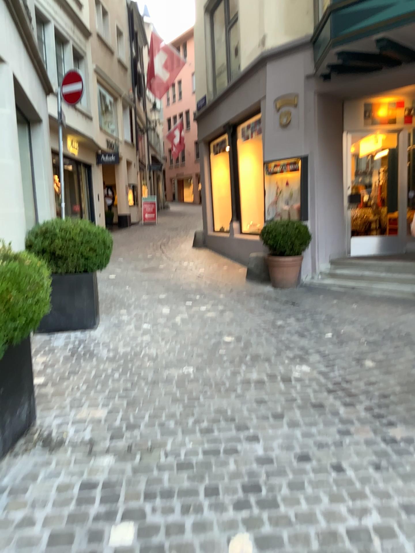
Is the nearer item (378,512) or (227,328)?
(378,512)

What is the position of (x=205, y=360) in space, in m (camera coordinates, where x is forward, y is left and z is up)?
(3.70, 0.01, -0.73)

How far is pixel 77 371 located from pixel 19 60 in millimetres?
3455

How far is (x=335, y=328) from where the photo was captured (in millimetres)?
4535

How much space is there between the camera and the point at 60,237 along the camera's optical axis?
4582 mm

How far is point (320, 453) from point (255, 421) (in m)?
0.46

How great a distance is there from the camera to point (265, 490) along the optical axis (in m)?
2.04

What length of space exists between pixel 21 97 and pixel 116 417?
12.0ft

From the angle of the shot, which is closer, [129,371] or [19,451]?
[19,451]

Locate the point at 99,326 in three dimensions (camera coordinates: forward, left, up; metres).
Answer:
(4.75, 1.12, -0.58)

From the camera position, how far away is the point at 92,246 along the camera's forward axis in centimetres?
467

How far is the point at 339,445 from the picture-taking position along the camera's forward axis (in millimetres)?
2434

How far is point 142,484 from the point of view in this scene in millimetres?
2090

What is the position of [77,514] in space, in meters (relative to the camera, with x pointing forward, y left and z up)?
(1.88, 0.53, -1.01)

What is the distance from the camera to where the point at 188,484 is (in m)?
2.09

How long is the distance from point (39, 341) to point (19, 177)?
63.8 inches

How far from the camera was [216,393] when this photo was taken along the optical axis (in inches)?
121

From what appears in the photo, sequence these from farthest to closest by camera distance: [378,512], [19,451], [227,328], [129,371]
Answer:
[227,328] > [129,371] > [19,451] > [378,512]

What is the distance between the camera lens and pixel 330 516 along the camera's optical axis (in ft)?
6.17

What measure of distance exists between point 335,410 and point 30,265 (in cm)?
199

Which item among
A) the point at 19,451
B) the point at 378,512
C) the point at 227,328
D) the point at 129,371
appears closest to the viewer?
the point at 378,512

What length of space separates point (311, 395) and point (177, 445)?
3.48ft
